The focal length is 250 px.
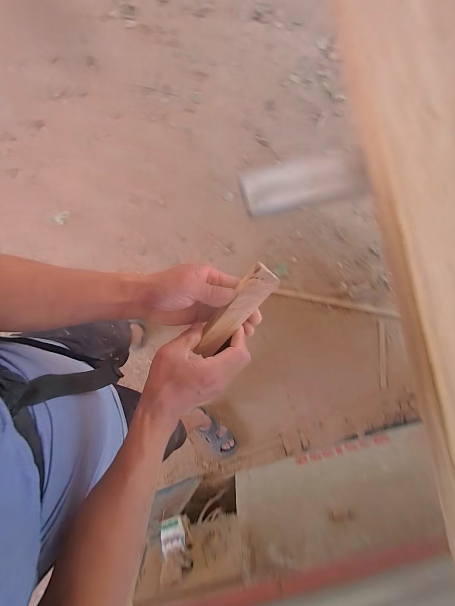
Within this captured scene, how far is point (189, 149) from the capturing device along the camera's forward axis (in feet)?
4.542

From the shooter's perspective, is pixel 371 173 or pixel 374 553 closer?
pixel 371 173

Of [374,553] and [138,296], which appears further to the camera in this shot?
[374,553]

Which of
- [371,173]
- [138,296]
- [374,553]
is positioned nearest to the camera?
[138,296]

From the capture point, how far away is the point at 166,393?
273mm

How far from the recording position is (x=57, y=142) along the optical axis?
1.428 meters

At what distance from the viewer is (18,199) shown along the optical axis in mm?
1355

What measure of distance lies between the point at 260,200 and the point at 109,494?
484mm

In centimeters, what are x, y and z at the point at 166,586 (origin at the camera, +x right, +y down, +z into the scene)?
(-16.1, 74.9, 65.3)

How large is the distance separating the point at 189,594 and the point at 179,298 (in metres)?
0.826

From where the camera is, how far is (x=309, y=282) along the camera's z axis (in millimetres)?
1311

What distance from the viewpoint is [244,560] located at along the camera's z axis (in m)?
0.706

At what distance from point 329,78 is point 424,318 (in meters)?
1.768

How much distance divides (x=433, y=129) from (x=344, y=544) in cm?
96.8

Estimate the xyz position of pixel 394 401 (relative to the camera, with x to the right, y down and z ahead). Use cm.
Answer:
(79.9, 47.5, 118.6)

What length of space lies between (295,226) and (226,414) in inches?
42.15

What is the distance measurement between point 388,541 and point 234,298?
0.809m

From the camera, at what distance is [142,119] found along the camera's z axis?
4.722ft

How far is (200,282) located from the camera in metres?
0.291

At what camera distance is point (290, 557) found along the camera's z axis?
26.34 inches

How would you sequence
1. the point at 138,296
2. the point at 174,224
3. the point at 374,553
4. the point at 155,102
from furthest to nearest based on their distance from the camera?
1. the point at 155,102
2. the point at 174,224
3. the point at 374,553
4. the point at 138,296

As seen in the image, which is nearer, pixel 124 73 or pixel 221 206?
pixel 221 206

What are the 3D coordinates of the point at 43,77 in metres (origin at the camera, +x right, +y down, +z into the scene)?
(-1.087, -1.331, 1.460)
